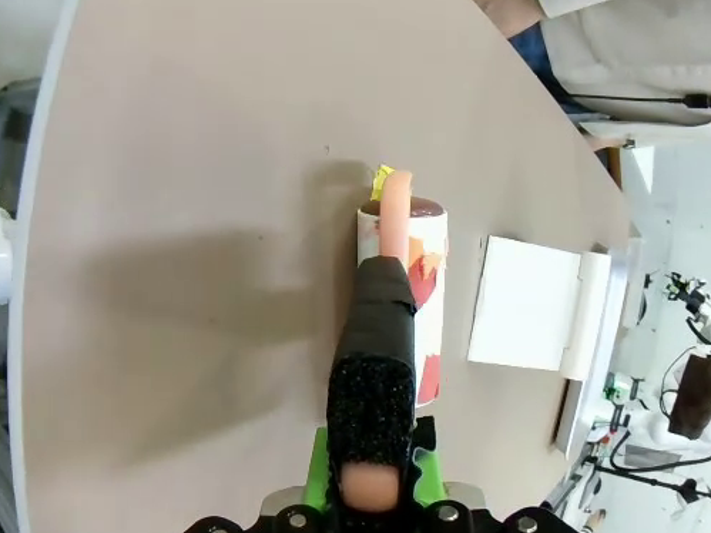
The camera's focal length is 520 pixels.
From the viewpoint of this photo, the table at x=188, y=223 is 185 millimeters away.
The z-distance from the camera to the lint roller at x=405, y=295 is 157 millimeters.
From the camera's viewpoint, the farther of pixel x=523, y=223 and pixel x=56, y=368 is pixel x=523, y=223.
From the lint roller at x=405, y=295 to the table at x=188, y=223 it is 86 millimeters.
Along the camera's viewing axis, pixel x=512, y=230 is 445 millimeters out.
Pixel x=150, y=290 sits 175 millimeters from the camera.
